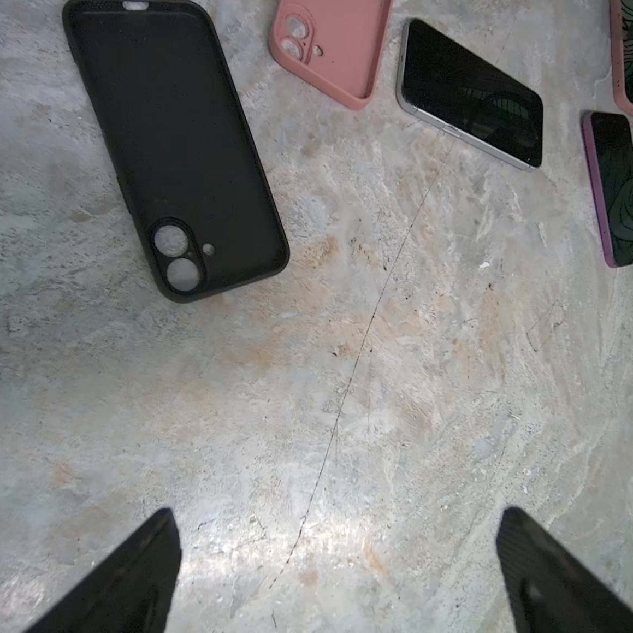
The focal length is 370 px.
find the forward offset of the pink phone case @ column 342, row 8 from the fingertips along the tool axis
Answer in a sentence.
Moving straight along its axis, the tool tip reaches the level of the pink phone case @ column 342, row 8 after 25.5 centimeters.
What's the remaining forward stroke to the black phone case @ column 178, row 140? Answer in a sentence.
To be level with the black phone case @ column 178, row 140, the gripper must still advance 15.8 centimeters.
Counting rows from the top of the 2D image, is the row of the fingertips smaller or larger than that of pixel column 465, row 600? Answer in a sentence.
The row number is smaller for the fingertips.
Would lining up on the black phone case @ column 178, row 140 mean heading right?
no
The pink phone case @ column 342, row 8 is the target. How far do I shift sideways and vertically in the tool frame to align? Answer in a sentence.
The sideways and vertical offset from the gripper's axis to the pink phone case @ column 342, row 8 is 0.8 centimeters to the right and 15.1 centimeters up.
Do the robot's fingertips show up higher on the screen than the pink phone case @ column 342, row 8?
No.
